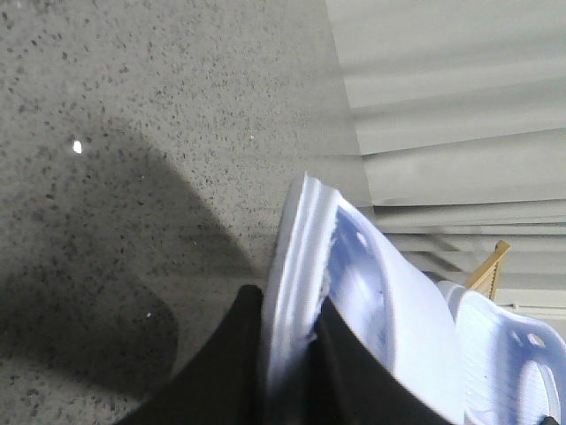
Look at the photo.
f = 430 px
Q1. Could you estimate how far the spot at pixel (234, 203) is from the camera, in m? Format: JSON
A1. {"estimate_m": 0.290}

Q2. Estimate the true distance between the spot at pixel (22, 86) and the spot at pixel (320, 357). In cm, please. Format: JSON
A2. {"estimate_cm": 12.7}

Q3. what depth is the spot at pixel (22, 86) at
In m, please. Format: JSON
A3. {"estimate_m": 0.142}

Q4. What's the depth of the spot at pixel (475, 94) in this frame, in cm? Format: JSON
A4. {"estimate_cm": 70.2}

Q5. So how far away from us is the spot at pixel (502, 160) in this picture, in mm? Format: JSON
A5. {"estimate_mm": 796}

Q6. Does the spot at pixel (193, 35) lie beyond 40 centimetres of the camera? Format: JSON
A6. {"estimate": false}

